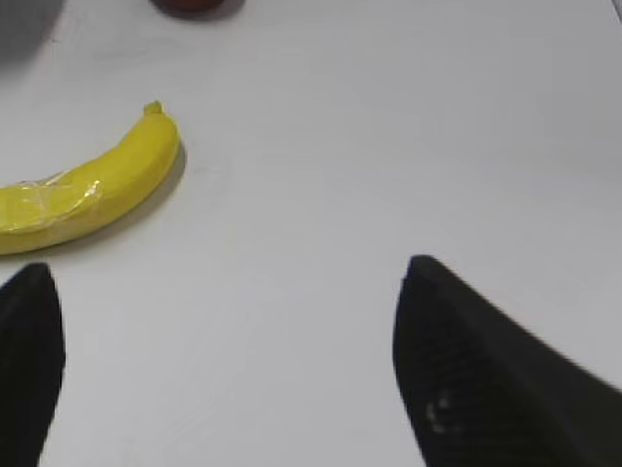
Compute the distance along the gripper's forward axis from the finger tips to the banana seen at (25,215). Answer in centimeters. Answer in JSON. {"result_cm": 21.0}
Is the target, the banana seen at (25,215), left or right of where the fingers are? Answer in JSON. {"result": "left"}
